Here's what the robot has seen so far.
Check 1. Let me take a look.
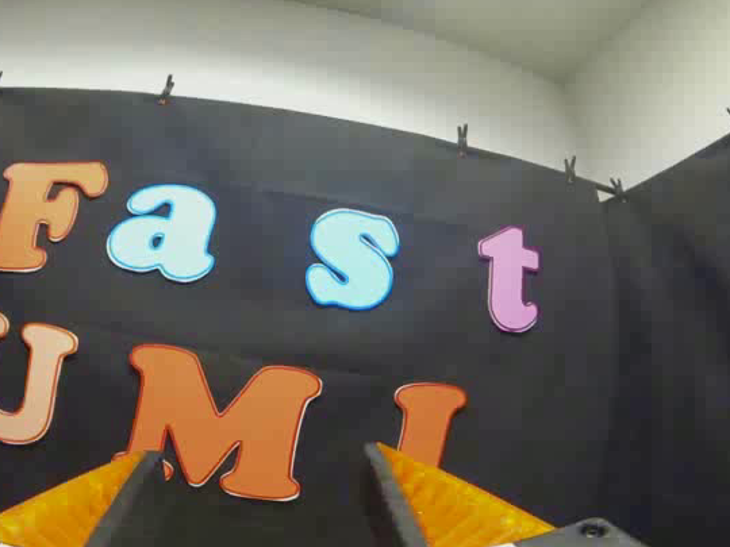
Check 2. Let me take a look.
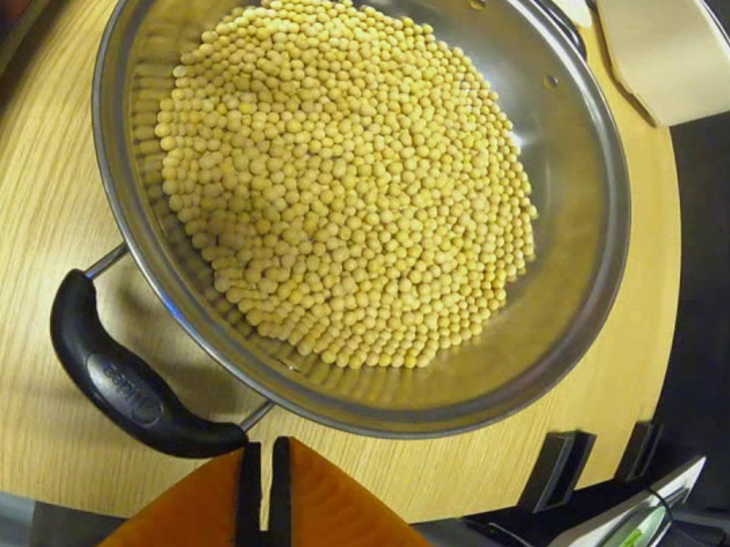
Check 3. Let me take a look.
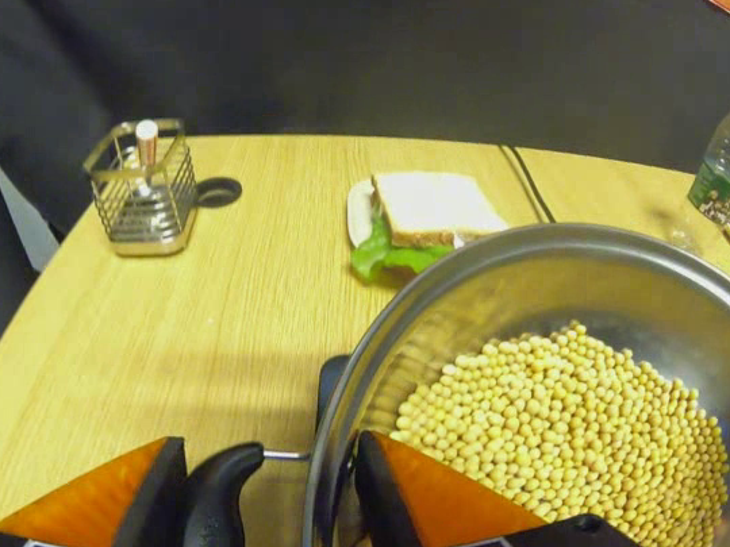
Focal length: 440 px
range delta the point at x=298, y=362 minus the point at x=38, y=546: 27.3 centimetres.
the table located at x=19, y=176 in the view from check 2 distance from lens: 13.8 centimetres.
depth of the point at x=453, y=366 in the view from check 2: 19.6 centimetres.
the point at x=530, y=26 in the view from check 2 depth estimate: 20.0 centimetres.
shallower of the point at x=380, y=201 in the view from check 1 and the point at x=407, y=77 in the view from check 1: The point at x=380, y=201 in the view from check 1.
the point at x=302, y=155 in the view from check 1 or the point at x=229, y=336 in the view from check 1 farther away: The point at x=302, y=155 in the view from check 1.
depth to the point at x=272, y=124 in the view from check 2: 17.6 centimetres.
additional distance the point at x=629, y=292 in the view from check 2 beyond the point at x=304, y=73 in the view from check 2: 15.7 centimetres.
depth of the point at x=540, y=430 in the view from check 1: 77.3 centimetres.
